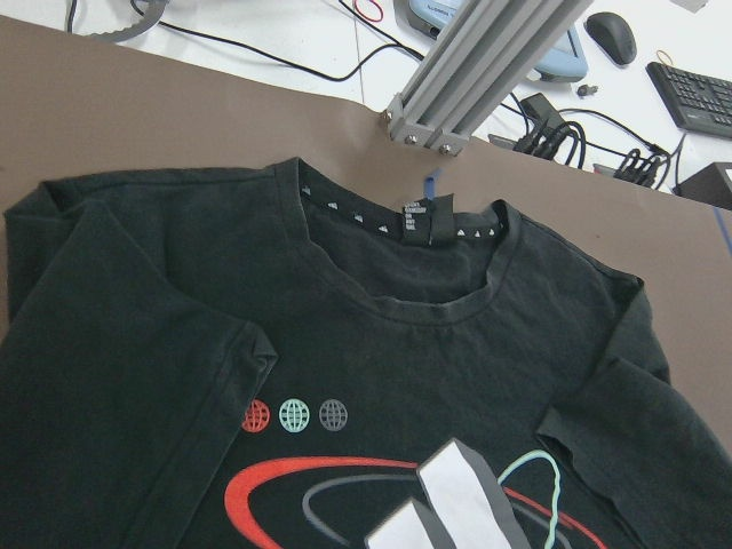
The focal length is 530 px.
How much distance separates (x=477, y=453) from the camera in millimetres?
338

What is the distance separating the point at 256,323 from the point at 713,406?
0.406m

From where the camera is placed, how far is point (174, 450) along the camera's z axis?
0.851ft

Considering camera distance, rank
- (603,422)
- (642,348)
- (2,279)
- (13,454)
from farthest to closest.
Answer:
(642,348) > (603,422) > (2,279) > (13,454)

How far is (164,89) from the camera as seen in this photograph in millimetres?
359

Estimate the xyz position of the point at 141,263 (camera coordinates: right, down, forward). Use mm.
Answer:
(-119, -7, 281)

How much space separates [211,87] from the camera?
14.82 inches

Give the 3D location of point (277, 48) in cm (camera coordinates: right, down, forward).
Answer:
(-9.7, -24.8, 57.7)

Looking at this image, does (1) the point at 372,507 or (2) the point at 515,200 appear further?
(2) the point at 515,200

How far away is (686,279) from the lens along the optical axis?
0.529 m

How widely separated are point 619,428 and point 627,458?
0.022 metres

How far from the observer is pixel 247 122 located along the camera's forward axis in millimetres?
377

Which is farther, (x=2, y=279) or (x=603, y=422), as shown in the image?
(x=603, y=422)

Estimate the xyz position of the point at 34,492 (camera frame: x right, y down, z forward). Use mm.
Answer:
(-136, 88, 217)

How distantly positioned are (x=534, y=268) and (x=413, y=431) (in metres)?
0.182

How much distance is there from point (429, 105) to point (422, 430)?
0.234m

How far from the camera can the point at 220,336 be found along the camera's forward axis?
0.960 feet

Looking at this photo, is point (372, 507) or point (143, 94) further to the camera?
point (143, 94)

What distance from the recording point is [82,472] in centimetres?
23.3

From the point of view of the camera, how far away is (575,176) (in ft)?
1.714

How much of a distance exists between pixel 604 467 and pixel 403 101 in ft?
1.005

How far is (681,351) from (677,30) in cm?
95.3

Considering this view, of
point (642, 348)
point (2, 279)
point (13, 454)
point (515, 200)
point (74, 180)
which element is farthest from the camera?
point (515, 200)
